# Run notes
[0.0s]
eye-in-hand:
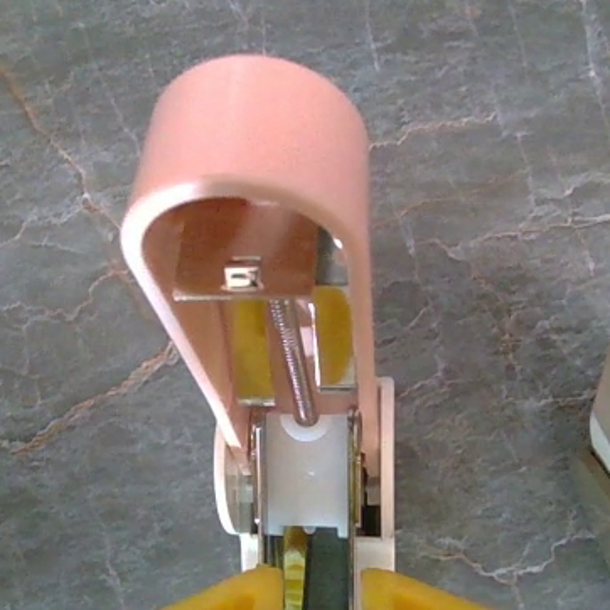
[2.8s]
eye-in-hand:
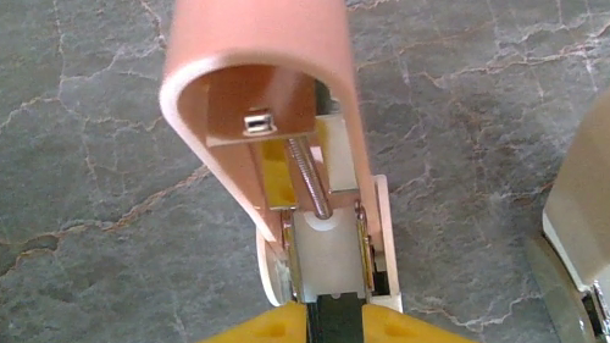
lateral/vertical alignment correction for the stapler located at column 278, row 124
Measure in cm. 0.8 cm to the left, then 4.8 cm up.
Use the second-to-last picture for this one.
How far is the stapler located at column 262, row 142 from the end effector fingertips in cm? Approximately 6.6 cm.
